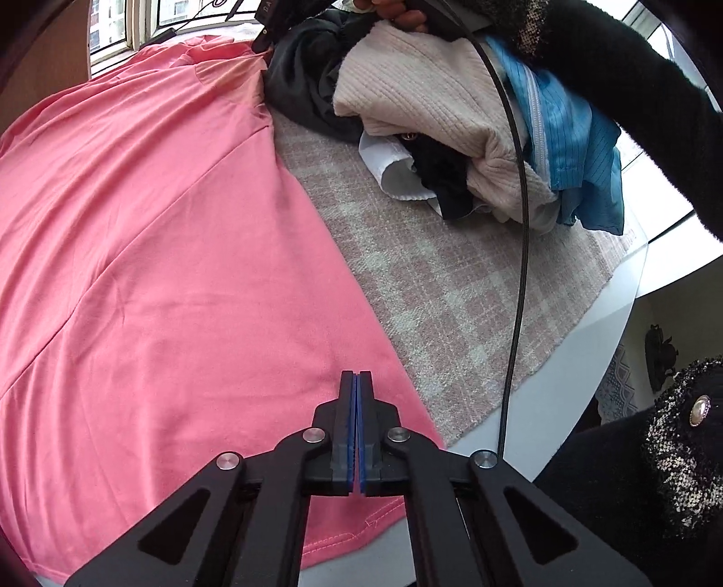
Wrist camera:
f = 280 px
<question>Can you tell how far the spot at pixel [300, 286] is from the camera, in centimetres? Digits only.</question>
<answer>14.6</answer>
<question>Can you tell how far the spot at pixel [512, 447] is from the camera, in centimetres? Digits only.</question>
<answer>15.5</answer>
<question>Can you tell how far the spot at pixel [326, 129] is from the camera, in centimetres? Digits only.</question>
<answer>18.8</answer>
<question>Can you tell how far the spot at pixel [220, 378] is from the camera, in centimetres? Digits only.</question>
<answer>11.8</answer>
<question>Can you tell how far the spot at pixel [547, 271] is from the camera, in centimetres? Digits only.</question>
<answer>23.2</answer>
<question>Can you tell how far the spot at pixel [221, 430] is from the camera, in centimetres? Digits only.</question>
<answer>10.9</answer>
